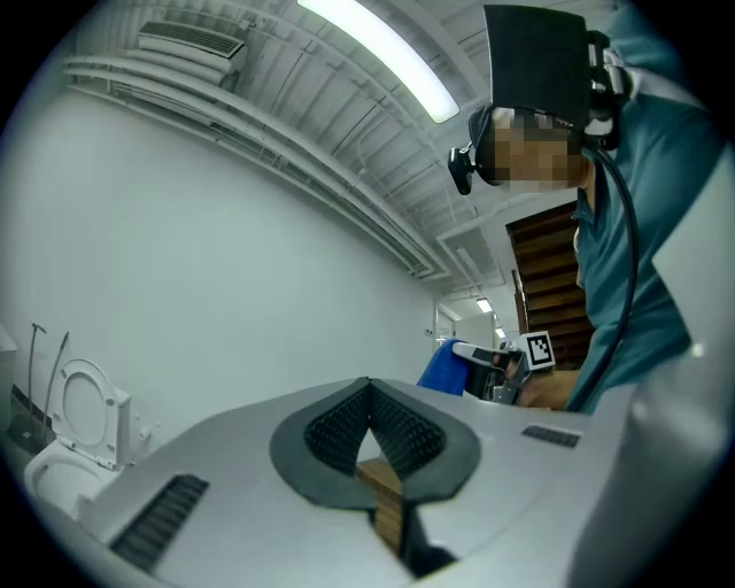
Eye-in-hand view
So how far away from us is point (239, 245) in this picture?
40.8 inches.

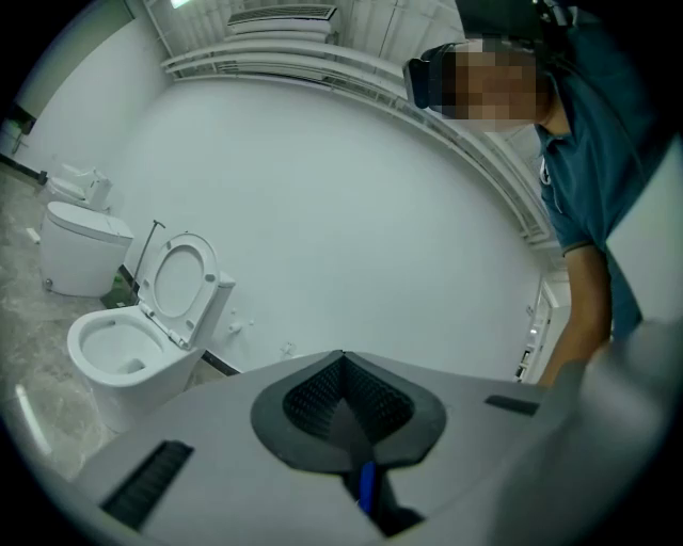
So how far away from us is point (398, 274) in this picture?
40.3 inches.

